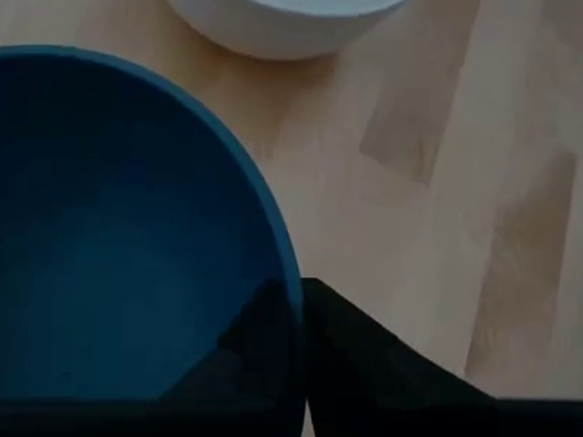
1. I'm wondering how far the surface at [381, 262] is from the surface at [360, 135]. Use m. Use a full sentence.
Measured point to point, the surface at [360, 135] and the surface at [381, 262] are 0.070 metres apart.
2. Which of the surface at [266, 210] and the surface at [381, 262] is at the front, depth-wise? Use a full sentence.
From the camera's viewpoint, the closer of the surface at [266, 210] and the surface at [381, 262] is the surface at [266, 210].
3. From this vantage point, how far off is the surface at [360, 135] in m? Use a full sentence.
In this image, the depth of the surface at [360, 135] is roughly 0.263 metres.
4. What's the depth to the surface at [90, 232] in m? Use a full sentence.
Measured from the camera, the surface at [90, 232] is 0.139 metres away.
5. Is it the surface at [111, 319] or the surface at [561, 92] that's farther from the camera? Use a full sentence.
Between the surface at [111, 319] and the surface at [561, 92], the one lying at greater depth is the surface at [561, 92].
